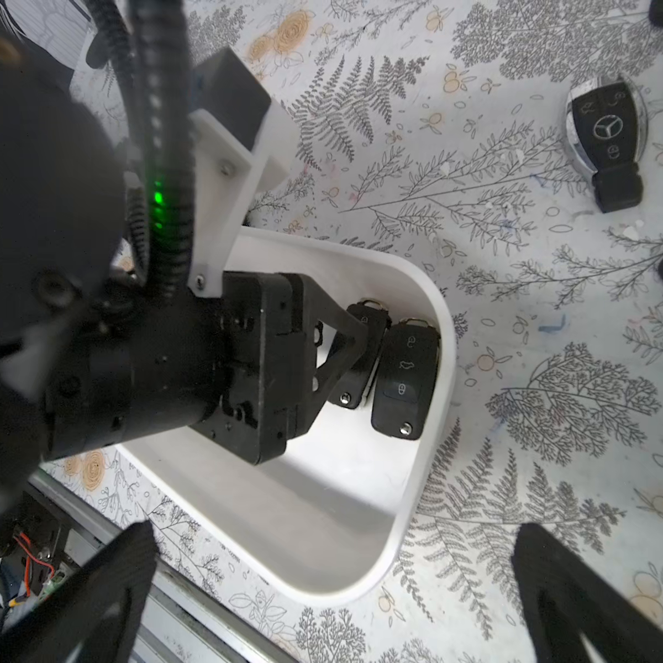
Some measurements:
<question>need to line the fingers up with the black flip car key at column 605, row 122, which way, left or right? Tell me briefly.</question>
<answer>Looks like right.</answer>
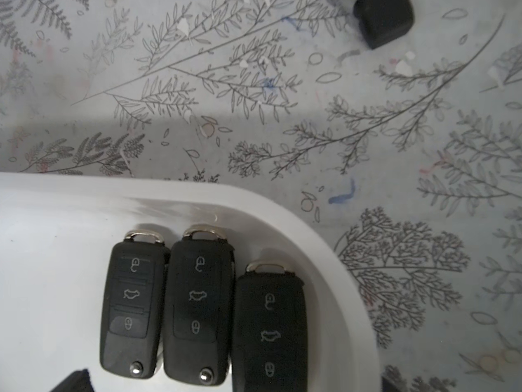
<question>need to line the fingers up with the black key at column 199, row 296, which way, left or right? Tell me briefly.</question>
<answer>Looks like left.</answer>
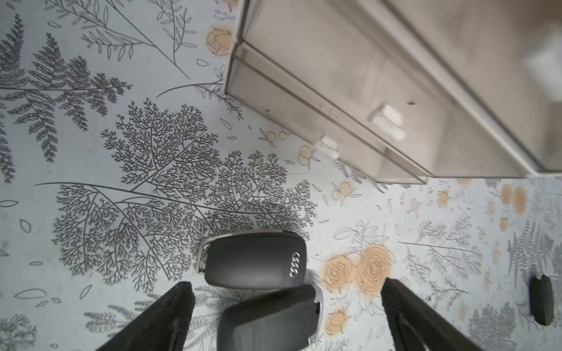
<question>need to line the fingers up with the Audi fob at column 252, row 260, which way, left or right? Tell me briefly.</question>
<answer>Looks like left.</answer>
